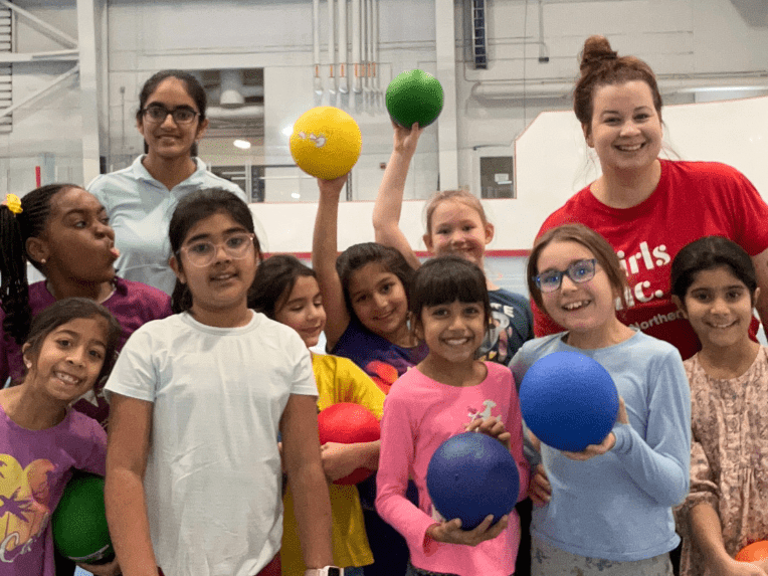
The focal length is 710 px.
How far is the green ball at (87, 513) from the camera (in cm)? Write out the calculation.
Edge pixels: (76, 473), (89, 563)
Physical size ≈ 25.2 cm
Size in the image = sqrt((89 - 76)^2 + (563 - 473)^2) = 91 px
Depth = focal length * physical size / size in the image = 710 * 25.2 / 91 = 196.6 cm
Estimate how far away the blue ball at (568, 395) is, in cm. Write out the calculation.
Edge pixels: (568, 351), (568, 451)
Physical size ≈ 23.2 cm
Size in the image = 451 - 351 = 100 px
Depth = focal length * physical size / size in the image = 710 * 23.2 / 100 = 164.7 cm
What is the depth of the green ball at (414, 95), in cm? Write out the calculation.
Edge pixels: (409, 70), (409, 129)
Physical size ≈ 23.4 cm
Size in the image = 129 - 70 = 59 px
Depth = focal length * physical size / size in the image = 710 * 23.4 / 59 = 281.6 cm
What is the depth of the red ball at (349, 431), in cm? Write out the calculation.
Edge pixels: (349, 402), (349, 484)
Physical size ≈ 24.0 cm
Size in the image = 484 - 402 = 82 px
Depth = focal length * physical size / size in the image = 710 * 24.0 / 82 = 207.8 cm
